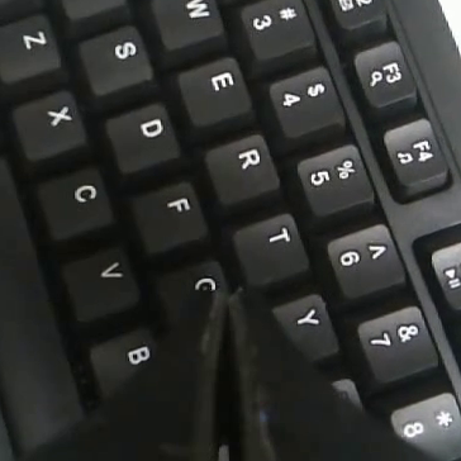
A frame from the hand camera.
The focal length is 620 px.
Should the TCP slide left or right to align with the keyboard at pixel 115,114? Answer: left
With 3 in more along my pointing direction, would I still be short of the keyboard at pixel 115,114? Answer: no
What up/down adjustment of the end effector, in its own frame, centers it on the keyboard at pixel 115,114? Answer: 1.6 in up
